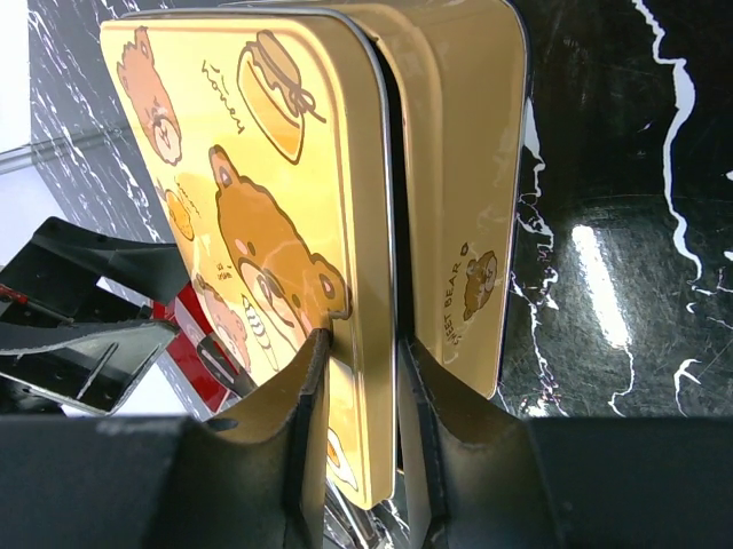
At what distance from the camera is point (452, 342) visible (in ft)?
0.51

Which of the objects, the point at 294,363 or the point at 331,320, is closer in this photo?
the point at 294,363

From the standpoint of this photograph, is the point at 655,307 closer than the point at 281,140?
No

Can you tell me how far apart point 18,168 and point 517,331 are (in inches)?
40.71

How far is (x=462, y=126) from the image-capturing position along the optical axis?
0.12 metres

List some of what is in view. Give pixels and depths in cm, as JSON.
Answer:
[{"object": "bear-print tin lid", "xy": [252, 229], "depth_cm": 15.9}]

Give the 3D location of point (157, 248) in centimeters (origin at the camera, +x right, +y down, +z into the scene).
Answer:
(-14.7, -2.1, 30.7)

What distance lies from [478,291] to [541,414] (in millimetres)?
89

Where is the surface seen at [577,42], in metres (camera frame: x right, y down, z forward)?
(0.058, -0.066, 0.123)

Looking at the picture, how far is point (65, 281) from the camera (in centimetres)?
30.5

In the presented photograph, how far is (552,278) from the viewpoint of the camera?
0.545 feet

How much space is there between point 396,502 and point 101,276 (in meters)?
0.29

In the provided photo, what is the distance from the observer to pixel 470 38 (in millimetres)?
110

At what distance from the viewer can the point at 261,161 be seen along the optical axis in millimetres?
132

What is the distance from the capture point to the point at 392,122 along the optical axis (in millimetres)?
106

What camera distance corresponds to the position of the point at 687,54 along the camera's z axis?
10.8 cm

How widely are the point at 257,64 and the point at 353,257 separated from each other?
2.15 inches

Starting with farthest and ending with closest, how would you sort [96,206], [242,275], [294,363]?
1. [96,206]
2. [242,275]
3. [294,363]
